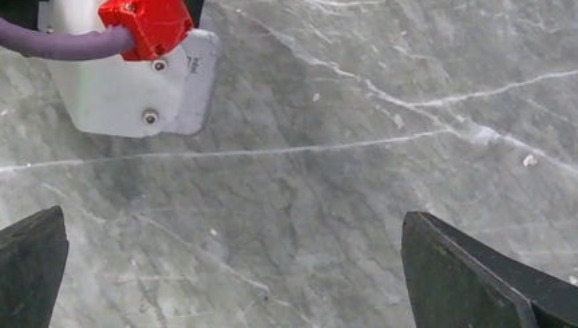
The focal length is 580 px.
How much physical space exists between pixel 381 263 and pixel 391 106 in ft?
0.329

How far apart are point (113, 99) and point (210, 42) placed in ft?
0.126

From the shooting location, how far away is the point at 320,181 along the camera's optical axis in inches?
14.31

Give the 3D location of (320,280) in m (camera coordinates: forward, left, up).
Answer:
(0.349, -0.018, -0.069)

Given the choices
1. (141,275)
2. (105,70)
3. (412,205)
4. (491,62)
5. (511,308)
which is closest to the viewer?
(511,308)

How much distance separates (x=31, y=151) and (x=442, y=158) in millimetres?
258

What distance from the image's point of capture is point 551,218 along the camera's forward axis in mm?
369

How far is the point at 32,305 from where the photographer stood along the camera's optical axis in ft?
0.409

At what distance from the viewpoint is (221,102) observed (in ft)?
1.218

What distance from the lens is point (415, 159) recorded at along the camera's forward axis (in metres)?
0.372

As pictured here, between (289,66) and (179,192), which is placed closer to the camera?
(179,192)

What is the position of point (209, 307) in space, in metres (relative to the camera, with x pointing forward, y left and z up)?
(0.340, 0.047, -0.084)

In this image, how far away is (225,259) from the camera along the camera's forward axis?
34.8cm

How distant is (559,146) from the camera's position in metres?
0.381

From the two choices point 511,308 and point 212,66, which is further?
point 212,66

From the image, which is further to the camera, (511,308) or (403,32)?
(403,32)

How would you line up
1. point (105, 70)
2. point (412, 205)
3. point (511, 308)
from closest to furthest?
point (511, 308) → point (105, 70) → point (412, 205)

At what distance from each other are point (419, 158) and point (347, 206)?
0.056 metres

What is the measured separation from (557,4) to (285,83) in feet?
0.647

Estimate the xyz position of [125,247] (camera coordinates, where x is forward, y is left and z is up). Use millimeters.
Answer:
(345, 99, -50)

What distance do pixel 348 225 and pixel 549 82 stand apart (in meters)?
0.167

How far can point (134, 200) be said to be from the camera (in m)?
0.352

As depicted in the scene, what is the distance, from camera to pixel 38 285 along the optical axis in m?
0.127
